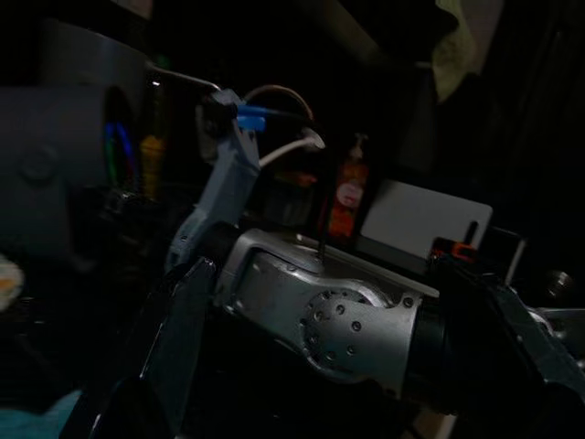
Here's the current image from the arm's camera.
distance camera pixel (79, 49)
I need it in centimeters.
44 cm
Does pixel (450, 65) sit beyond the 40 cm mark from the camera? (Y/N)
Y
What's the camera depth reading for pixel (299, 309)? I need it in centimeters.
23 cm
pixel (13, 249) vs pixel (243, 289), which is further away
Pixel (13, 249)
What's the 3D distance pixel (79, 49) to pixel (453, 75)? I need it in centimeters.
68 cm
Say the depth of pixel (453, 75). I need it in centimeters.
77 cm
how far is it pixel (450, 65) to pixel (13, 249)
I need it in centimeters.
78 cm
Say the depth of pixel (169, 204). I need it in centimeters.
29 cm
